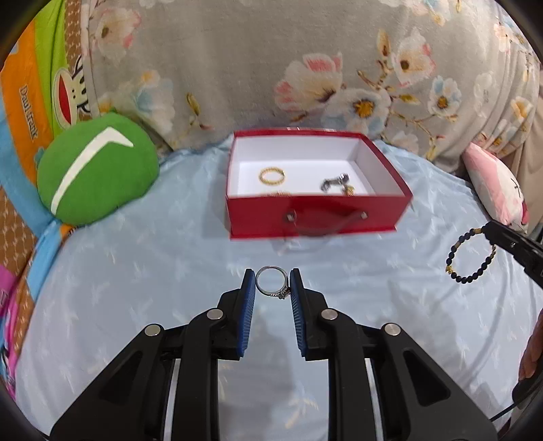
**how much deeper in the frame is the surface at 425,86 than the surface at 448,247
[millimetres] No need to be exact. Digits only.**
72

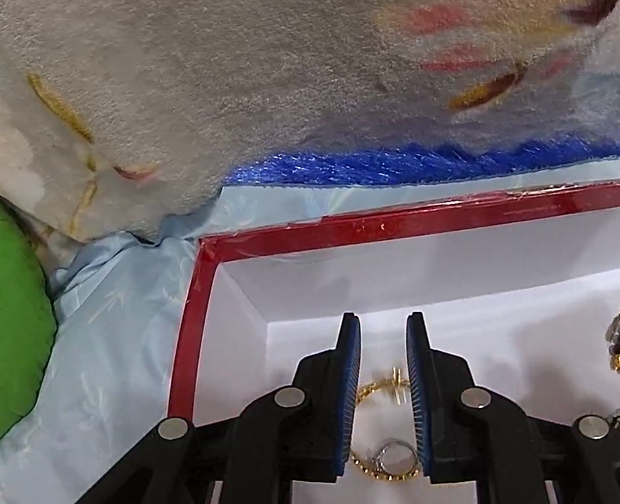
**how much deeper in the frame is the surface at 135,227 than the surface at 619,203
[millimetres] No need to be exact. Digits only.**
182

